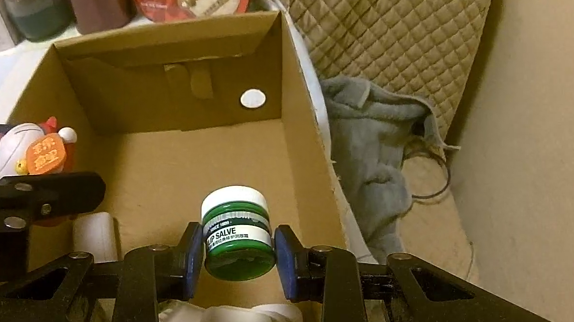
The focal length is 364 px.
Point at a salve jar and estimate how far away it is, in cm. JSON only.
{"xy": [238, 232], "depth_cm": 12.8}
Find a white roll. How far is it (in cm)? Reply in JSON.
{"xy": [95, 235], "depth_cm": 28.6}
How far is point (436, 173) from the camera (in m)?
0.70
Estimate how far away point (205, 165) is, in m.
0.35
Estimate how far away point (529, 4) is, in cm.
45.9
